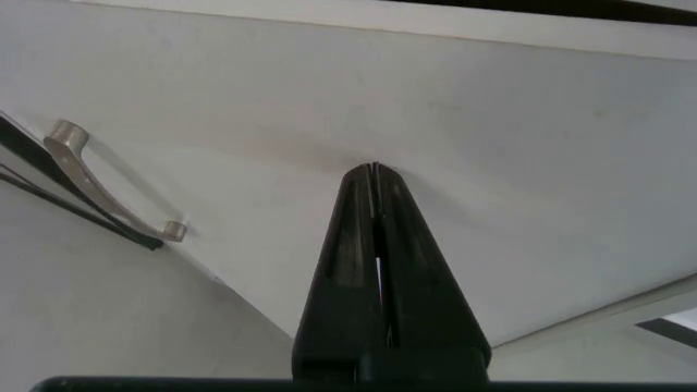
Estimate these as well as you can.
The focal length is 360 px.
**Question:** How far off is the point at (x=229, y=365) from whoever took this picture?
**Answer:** 78.1cm

